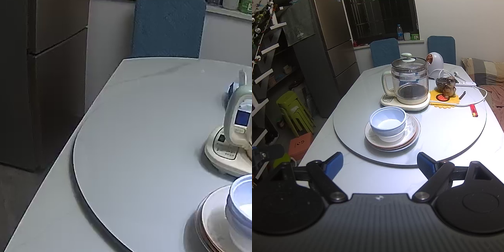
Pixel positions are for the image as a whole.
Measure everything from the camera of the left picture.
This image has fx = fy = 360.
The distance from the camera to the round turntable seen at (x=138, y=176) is 67.4 centimeters.
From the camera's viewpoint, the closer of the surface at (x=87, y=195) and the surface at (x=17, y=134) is the surface at (x=87, y=195).
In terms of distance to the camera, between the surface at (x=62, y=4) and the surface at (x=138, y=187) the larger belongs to the surface at (x=62, y=4).
